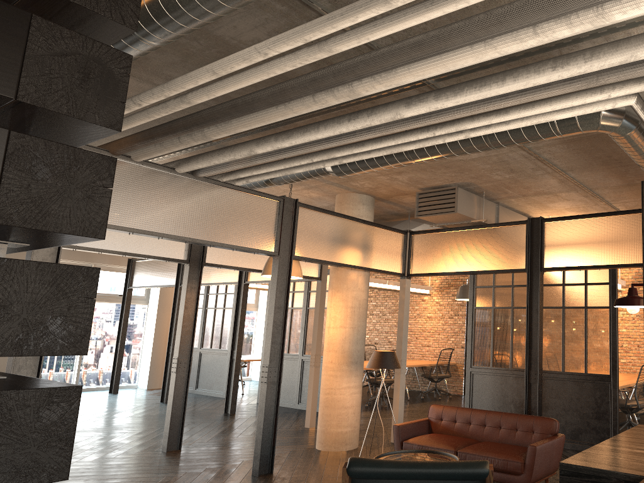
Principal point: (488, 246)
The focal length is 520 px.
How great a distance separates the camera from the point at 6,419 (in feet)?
5.05

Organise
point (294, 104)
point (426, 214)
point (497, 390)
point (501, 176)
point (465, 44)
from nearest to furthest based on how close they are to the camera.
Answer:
point (465, 44) < point (294, 104) < point (501, 176) < point (426, 214) < point (497, 390)

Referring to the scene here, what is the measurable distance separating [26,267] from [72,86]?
24.0 inches

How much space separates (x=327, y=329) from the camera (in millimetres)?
6386

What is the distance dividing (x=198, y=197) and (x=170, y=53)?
1.67m

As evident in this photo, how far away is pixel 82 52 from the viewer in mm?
1756

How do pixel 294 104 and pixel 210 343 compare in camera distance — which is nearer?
pixel 294 104

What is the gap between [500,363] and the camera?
725cm

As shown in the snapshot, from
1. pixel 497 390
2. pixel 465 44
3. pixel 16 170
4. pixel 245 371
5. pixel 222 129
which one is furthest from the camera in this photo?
pixel 245 371

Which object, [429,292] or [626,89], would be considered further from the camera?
[429,292]

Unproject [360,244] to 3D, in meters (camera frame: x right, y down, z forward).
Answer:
(-1.55, -0.03, 6.34)

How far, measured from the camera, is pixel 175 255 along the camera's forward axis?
6.07m

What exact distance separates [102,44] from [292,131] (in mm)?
1882

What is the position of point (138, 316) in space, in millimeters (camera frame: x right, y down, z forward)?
(-7864, 1574, 11788)

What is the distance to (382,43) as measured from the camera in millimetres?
3138

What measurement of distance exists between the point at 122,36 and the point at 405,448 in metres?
4.24

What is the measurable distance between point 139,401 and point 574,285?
27.3ft

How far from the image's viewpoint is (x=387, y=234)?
676 centimetres

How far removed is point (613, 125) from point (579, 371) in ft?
13.2

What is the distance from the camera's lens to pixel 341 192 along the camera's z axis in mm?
6590

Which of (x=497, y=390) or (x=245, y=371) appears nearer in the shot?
(x=497, y=390)

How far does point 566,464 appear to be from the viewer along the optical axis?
2.39 m

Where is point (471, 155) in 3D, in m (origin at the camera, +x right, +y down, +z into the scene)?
(-0.16, -0.89, 5.06)
